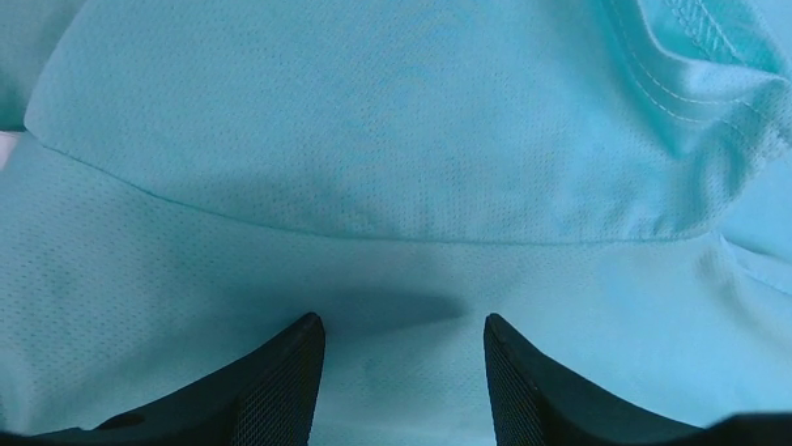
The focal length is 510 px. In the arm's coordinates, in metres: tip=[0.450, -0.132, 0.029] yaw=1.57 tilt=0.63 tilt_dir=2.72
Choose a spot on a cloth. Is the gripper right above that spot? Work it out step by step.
Cloth: pixel (405, 143)
Going straight down, the gripper lands at: (394, 316)
Error right in the image ≈ 0.004 m
Error up in the image ≈ 0.051 m
Image right, in the arm's axes = (cos(yaw), sin(yaw)) = (cos(1.57), sin(1.57)) = (0.001, 1.000)
Image up, in the arm's axes = (-sin(yaw), cos(yaw)) = (-1.000, 0.001)
Move = error right · image right + error up · image up = 0.004 · (0.001, 1.000) + 0.051 · (-1.000, 0.001) = (-0.051, 0.004) m
Goal = tip + move = (0.450, -0.132) + (-0.051, 0.004) = (0.399, -0.128) m
Length of the move = √((-0.051)² + 0.004²) = 0.051 m
Lined up (within 0.02 m)? 0.051 ≥ 0.02, so no
